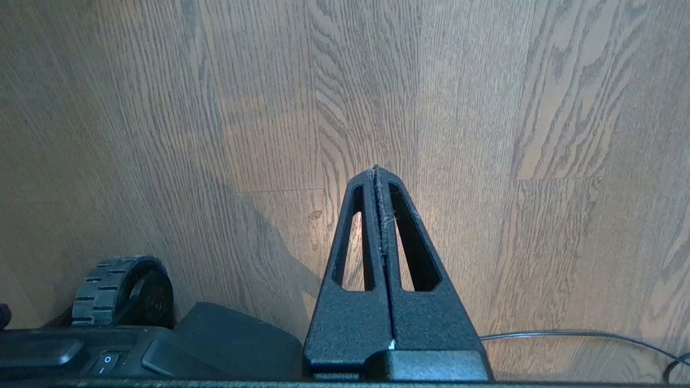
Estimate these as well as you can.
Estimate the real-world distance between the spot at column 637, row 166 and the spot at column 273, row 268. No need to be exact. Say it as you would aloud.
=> five hundred twenty-four millimetres
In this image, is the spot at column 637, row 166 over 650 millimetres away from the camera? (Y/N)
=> N
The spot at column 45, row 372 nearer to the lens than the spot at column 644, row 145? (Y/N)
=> Y
